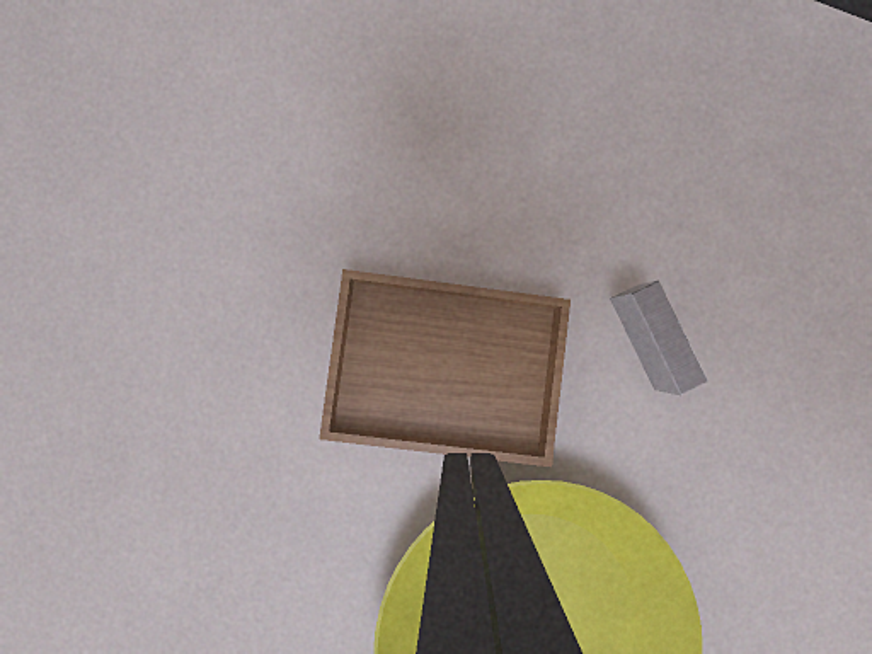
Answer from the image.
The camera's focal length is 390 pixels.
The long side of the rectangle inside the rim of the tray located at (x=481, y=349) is 4.2 inches.
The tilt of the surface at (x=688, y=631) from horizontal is 41°.
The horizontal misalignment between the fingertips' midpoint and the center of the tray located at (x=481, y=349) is 0.9 inches.
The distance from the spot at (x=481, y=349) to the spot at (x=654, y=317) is 3.4 inches.
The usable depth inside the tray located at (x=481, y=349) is 0.4 inches.
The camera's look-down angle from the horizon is 87°.
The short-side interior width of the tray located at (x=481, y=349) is 3.0 inches.
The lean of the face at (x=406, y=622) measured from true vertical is 54°.
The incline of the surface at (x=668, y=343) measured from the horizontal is 1°.
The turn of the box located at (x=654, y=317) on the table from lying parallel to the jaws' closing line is 65°.
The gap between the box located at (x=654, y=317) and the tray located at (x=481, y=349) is 1.1 inches.
